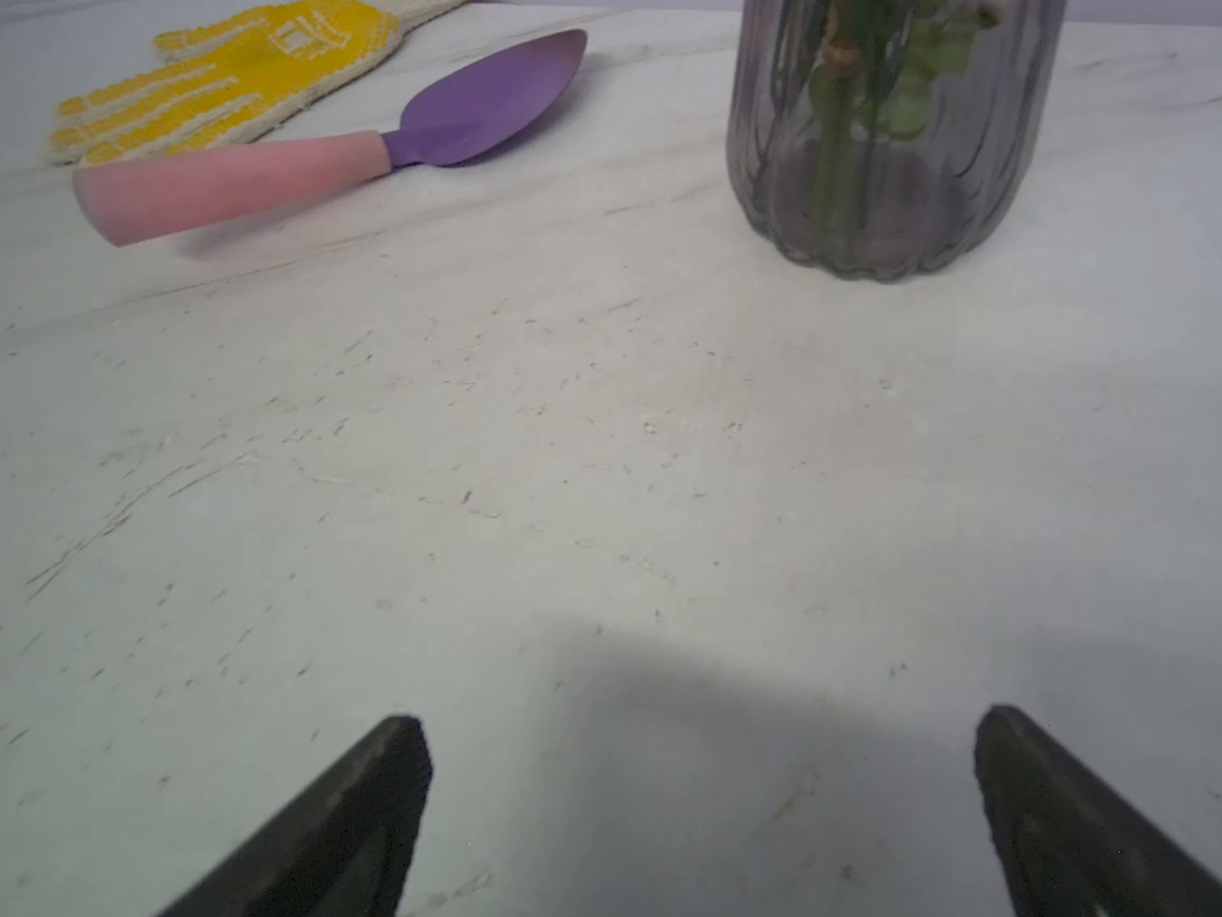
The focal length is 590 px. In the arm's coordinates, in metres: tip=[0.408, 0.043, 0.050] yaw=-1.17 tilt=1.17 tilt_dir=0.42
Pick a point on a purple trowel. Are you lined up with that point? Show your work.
Purple trowel: at (162, 194)
Where the gripper would land if lowered vertically: (708, 788)
Error right in the image ≈ -0.193 m
Error up in the image ≈ 0.168 m
Image right, in the arm's axes = (cos(yaw), sin(yaw)) = (cos(-1.17), sin(-1.17)) = (0.390, -0.921)
Image up, in the arm's axes = (-sin(yaw), cos(yaw)) = (0.921, 0.390)
Move = error right * image right + error up * image up = -0.193 * (0.390, -0.921) + 0.168 * (0.921, 0.390) = (0.079, 0.243) m
New position = tip + move = (0.408, 0.043) + (0.079, 0.243) = (0.487, 0.286) m
Distance to move = sqrt(0.079^2 + 0.243^2) = 0.256 m
Lined up (within 0.02 m)? 0.256 >= 0.02, so no
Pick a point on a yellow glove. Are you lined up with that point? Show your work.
Yellow glove: at (249, 67)
Where the gripper would land if lowered vertically: (708, 788)
Error right in the image ≈ -0.251 m
Error up in the image ≈ 0.322 m
Image right, in the arm's axes = (cos(yaw), sin(yaw)) = (cos(-1.17), sin(-1.17)) = (0.390, -0.921)
Image up, in the arm's axes = (-sin(yaw), cos(yaw)) = (0.921, 0.390)
Move = error right * image right + error up * image up = -0.251 * (0.390, -0.921) + 0.322 * (0.921, 0.390) = (0.199, 0.357) m
New position = tip + move = (0.408, 0.043) + (0.199, 0.357) = (0.607, 0.400) m
Distance to move = sqrt(0.199^2 + 0.357^2) = 0.409 m
Lined up (within 0.02 m)? 0.409 >= 0.02, so no
